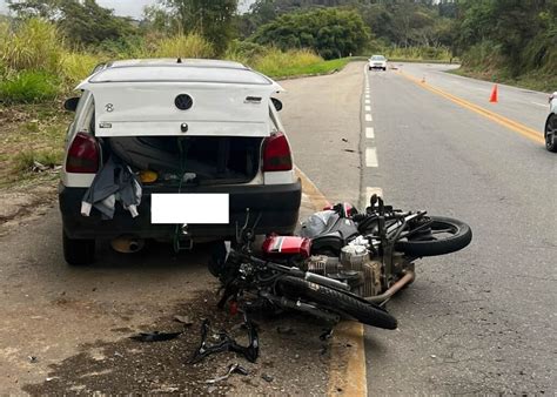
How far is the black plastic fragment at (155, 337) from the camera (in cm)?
361.7
